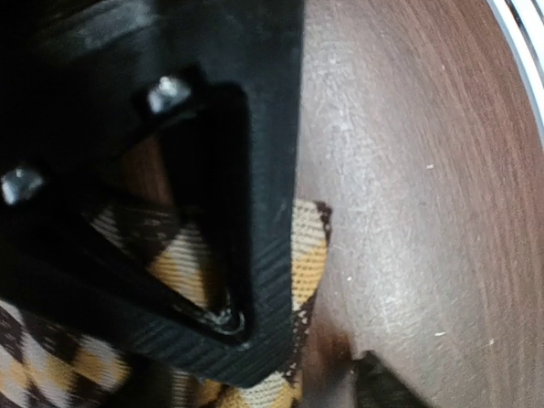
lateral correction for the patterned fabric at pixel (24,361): 96 millimetres to the left
